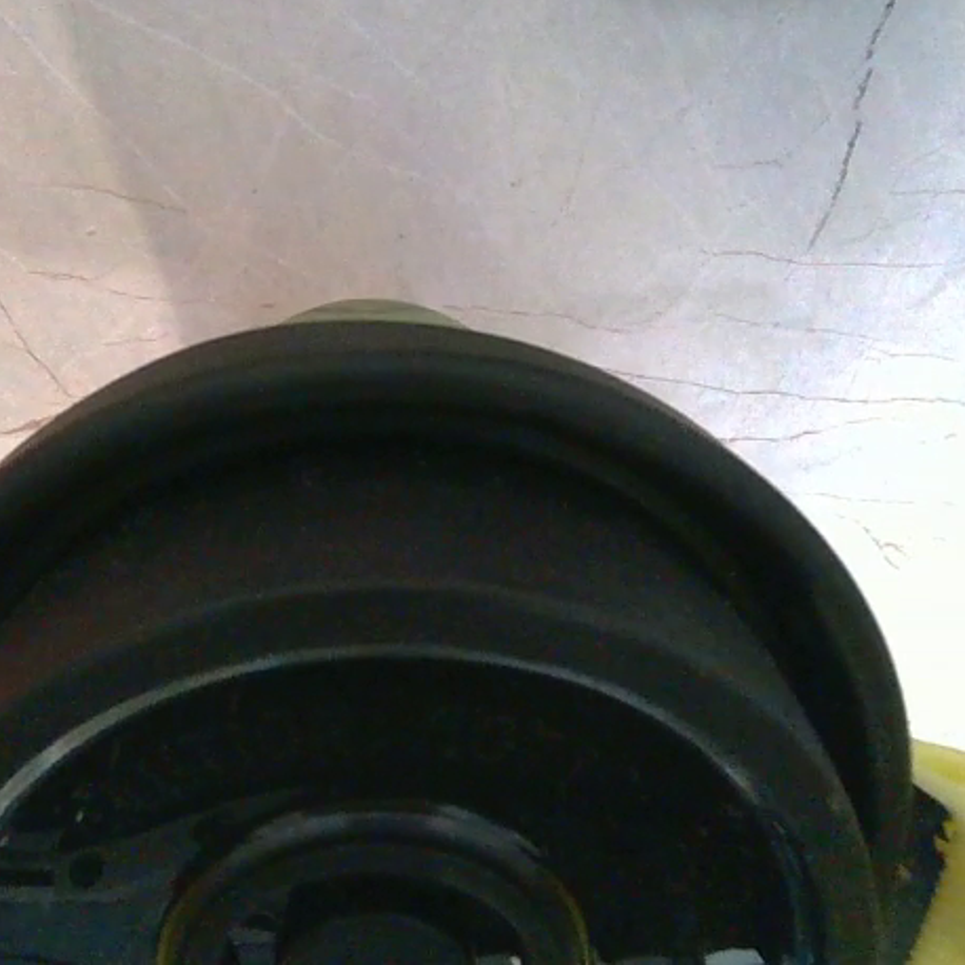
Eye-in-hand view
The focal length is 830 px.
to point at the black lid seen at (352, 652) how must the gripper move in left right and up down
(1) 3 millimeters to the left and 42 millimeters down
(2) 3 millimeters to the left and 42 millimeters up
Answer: (2) 3 millimeters to the left and 42 millimeters up
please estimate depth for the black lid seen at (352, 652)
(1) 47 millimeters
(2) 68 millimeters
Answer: (1) 47 millimeters
